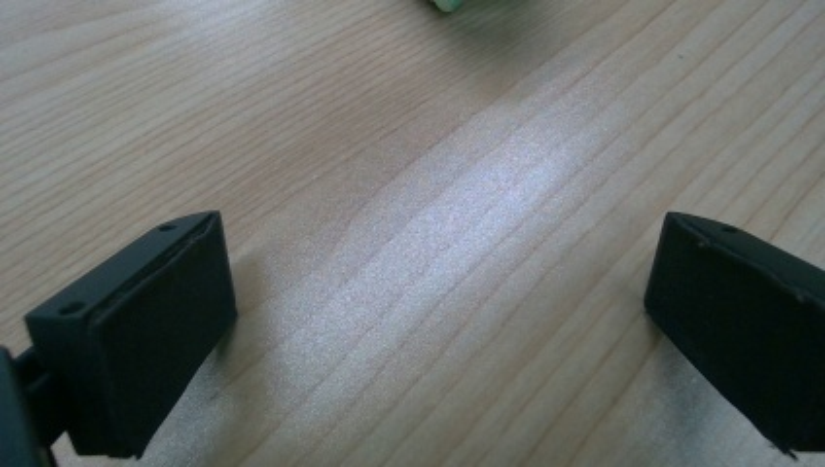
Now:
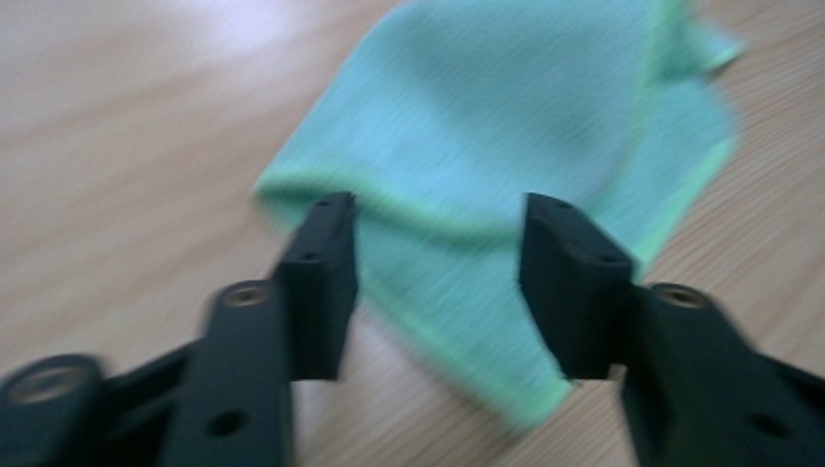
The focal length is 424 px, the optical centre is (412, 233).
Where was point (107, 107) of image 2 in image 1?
out of view
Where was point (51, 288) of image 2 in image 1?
out of view
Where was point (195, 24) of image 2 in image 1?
out of view
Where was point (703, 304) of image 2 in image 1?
on the gripper
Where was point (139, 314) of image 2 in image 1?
out of view
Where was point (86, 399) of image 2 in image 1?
on the gripper
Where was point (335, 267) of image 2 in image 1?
on the gripper
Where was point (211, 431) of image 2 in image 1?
on the gripper
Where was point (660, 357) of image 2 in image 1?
on the gripper
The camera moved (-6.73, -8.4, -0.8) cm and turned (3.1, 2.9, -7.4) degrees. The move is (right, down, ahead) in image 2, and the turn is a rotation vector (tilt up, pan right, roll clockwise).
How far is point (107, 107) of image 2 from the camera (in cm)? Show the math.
In image 1: out of view, so can't triangulate
Depth by eye ≈ 15.4 cm
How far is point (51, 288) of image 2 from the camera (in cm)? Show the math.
In image 1: out of view, so can't triangulate
Depth by eye ≈ 12.5 cm
